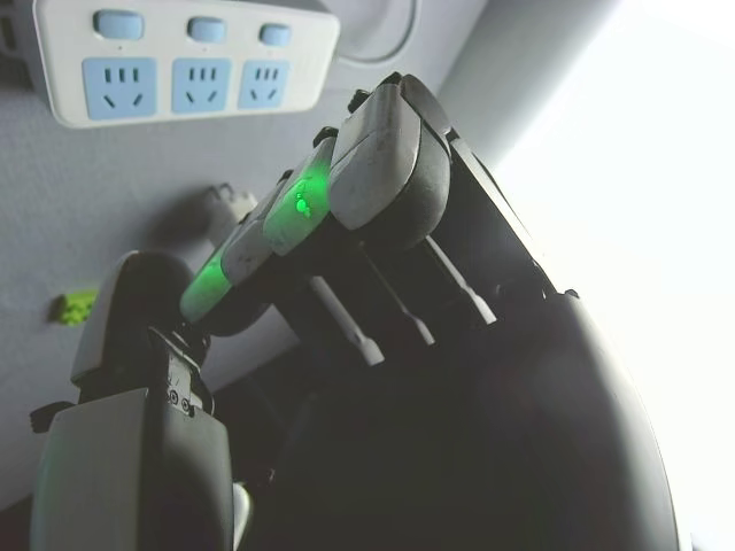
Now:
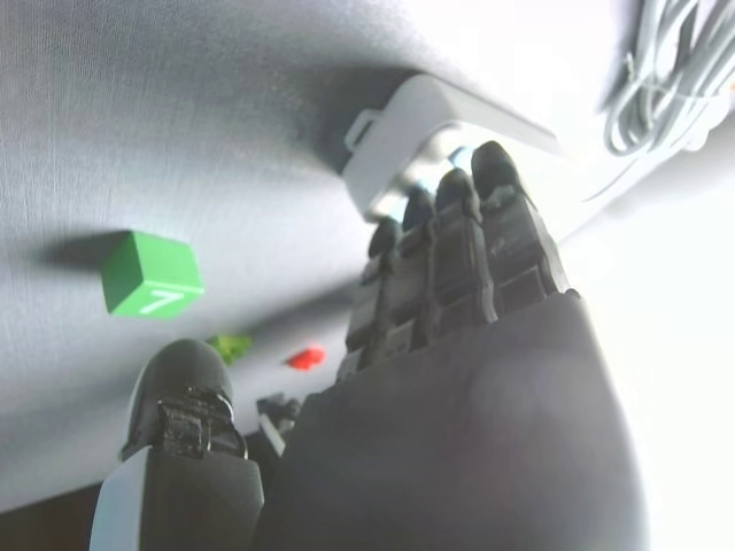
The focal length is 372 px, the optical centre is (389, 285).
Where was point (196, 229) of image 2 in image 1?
out of view
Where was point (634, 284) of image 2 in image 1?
[512, 139]
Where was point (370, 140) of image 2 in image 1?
[24, 43]
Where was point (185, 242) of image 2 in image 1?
out of view
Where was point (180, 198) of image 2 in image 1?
out of view
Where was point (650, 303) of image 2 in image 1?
[532, 154]
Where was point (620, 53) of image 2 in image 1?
out of view
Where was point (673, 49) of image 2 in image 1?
out of view
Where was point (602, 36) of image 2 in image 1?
out of view
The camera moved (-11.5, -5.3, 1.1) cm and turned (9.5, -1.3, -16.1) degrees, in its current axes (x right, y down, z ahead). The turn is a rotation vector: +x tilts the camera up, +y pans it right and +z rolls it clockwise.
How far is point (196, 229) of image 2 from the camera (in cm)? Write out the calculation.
In image 1: out of view, so can't triangulate
Estimated depth ~ 17.9 cm
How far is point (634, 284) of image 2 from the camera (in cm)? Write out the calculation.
In image 1: (512, 139)
Lens distortion: small
Corrected for the turn = (512, 139) rotated by (-9.5, 1.3, 16.1) degrees = (542, 244)
Shift in x = 542 - 634 = -92 px
Pixels from centre = 542 - 389 = 153 px
Depth = (focal length * move right - pixels from centre * move ahead) / shift = (372 * (-11.5) - 153 * 1.1) / (-92) = (-4278 - 168.3) / (-92) = -4446.3 / (-92) = 48.3 cm
